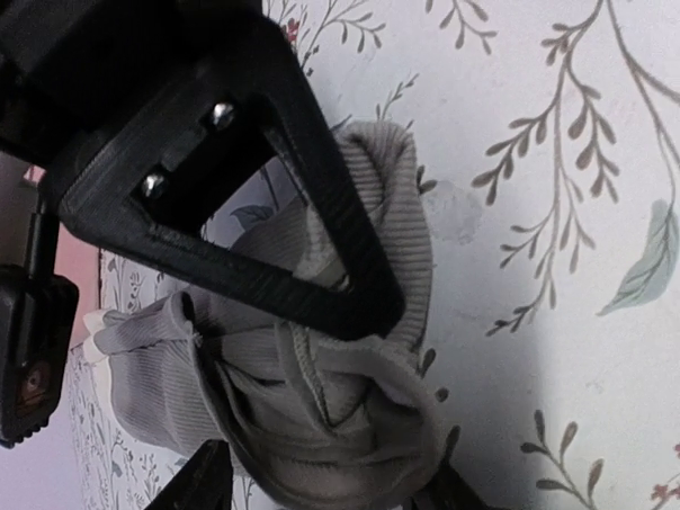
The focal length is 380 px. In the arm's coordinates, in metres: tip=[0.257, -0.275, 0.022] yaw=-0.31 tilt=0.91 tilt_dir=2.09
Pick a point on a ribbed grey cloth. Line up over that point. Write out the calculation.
Ribbed grey cloth: pixel (331, 421)
Where the gripper would land: (338, 450)
Error right in the picture ≈ 0.000 m
Error up in the picture ≈ 0.009 m
Picture right, in the arm's axes = (cos(yaw), sin(yaw)) = (cos(-0.31), sin(-0.31)) = (0.952, -0.305)
Picture up, in the arm's axes = (-sin(yaw), cos(yaw)) = (0.305, 0.952)
Move = error right × picture right + error up × picture up = 0.000 × (0.952, -0.305) + 0.009 × (0.305, 0.952) = (0.003, 0.009) m
Goal = tip + move = (0.257, -0.275) + (0.003, 0.009) = (0.260, -0.266) m
Distance to move = √(0.003² + 0.009²) = 0.009 m
Lined up before moving (within 0.02 m)? 0.009 < 0.02, so yes
